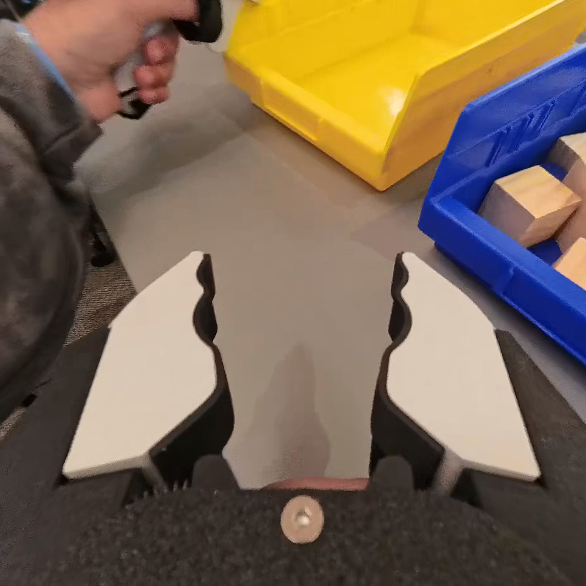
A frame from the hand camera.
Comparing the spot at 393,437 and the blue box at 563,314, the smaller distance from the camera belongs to the spot at 393,437.
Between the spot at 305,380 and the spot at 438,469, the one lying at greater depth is the spot at 305,380.
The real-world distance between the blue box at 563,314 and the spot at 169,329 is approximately 18.6 cm.
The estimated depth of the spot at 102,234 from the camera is 118.1 cm.
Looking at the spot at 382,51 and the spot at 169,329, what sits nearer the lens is the spot at 169,329.
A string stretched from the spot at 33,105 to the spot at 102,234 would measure 107.2 cm.
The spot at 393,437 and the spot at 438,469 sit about 1.0 cm from each other.
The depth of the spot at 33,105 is 22.0 cm.
